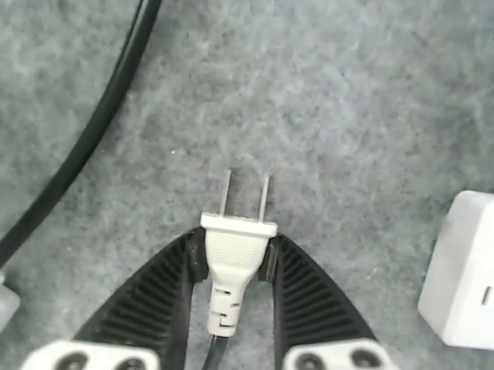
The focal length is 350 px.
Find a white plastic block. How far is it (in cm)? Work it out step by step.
Position in the image: (459, 270)
Edges: (455, 196), (455, 346)
Size in pixels = 346 - 196 = 150 px
True size ≈ 4.8 cm
Depth = focal length * true size / size in pixels = 350 * 4.8 / 150 = 11.2 cm
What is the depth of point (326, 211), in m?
0.113
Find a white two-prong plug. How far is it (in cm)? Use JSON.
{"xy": [232, 263], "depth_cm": 11.2}
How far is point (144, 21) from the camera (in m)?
0.092
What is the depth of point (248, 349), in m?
0.129
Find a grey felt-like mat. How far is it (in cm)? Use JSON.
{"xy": [370, 92], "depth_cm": 10.3}
